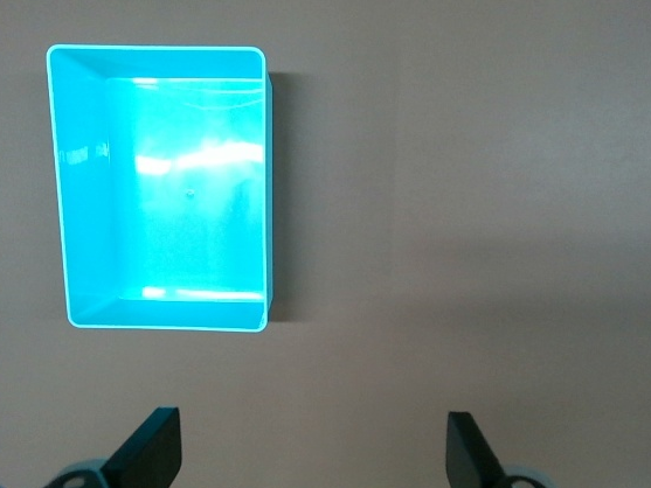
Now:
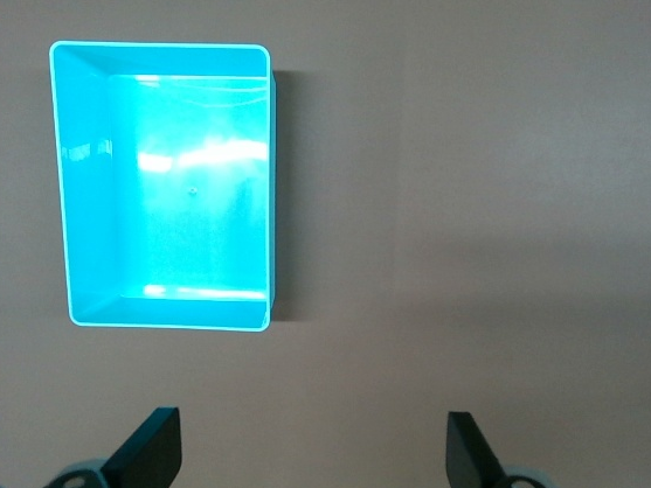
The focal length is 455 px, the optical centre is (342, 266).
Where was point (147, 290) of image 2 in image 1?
[146, 291]
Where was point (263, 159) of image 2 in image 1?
[260, 161]
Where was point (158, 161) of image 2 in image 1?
[155, 164]
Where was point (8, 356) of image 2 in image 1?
[8, 359]
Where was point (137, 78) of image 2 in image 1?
[134, 81]
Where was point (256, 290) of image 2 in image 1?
[254, 291]
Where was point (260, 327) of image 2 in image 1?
[257, 328]
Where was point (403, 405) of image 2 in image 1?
[402, 405]
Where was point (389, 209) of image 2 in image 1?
[386, 209]
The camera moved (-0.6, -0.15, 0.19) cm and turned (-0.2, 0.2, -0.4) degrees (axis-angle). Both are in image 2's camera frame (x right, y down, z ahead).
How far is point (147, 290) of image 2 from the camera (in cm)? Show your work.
In image 1: (146, 291)
Lens distortion: small
With the camera's turn undone = (146, 291) rotated by (0.2, -0.2, 0.4) degrees = (144, 288)
Shift in x = 144 − 147 = -3 px, too small to triangulate
Estimated depth ≈ 62.1 cm
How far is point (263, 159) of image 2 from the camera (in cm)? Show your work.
In image 1: (260, 161)
Lens distortion: small
With the camera's turn undone = (260, 161) rotated by (0.2, -0.2, 0.4) degrees = (259, 159)
Shift in x = 259 − 263 = -4 px, too small to triangulate
Estimated depth ≈ 59.1 cm
